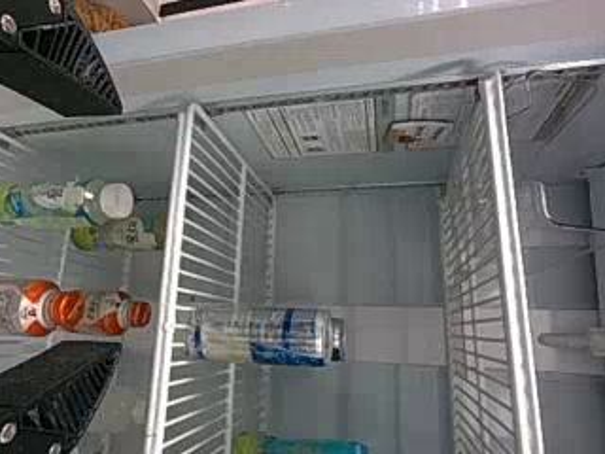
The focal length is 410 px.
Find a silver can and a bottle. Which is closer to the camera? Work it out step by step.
Silver can: at (263, 335), depth ≈ 37.6 cm
Bottle: at (42, 205), depth ≈ 47.0 cm
Comparison: 37.6 < 47.0
Answer: silver can
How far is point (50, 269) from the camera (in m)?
0.607
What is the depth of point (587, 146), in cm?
50.0
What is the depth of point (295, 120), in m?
0.475
